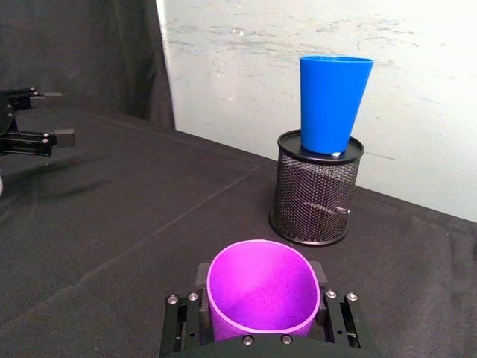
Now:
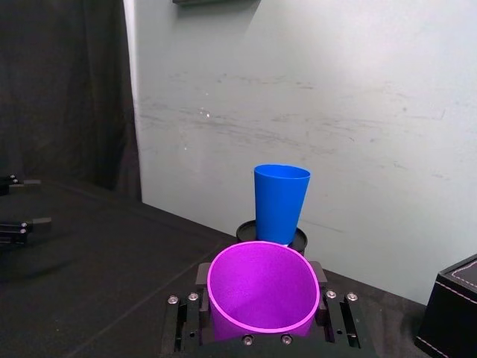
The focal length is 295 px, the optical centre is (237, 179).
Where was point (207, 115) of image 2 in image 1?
[241, 33]
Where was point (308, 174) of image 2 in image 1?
[370, 61]
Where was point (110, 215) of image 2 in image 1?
[142, 141]
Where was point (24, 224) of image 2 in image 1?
[46, 135]
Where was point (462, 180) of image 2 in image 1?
out of view
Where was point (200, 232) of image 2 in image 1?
[236, 156]
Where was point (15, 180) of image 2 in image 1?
[35, 93]
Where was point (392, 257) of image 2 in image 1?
[453, 186]
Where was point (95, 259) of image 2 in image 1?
[127, 180]
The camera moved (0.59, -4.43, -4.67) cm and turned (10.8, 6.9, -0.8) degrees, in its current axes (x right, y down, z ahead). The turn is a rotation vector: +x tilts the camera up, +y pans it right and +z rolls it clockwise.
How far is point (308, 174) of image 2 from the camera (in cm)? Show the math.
Same point in image 1: (370, 61)
Lens distortion: small
With the camera's turn undone = (370, 61) rotated by (-10.8, -6.9, 0.8) degrees = (325, 127)
Shift in y = 127 - 174 = -47 px
Pixels from centre = 127 - 179 = -52 px
Depth = (focal length * move down - pixels from centre * move ahead) / shift = (295 * (-4.43) - (-52) * (-4.67)) / (-47) = (-1306.85 - 242.84) / (-47) = -1549.69 / (-47) = 33.0 cm
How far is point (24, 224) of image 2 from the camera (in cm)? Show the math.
Same point in image 1: (46, 135)
Lens distortion: small
With the camera's turn undone = (46, 135) rotated by (-10.8, -6.9, 0.8) degrees = (-6, 186)
Shift in y = 186 - 224 = -38 px
Pixels from centre = 186 - 179 = 7 px
Depth = (focal length * move down - pixels from centre * move ahead) / shift = (295 * (-4.43) - 7 * (-4.67)) / (-38) = (-1306.85 - (-32.69)) / (-38) = -1274.16 / (-38) = 33.5 cm
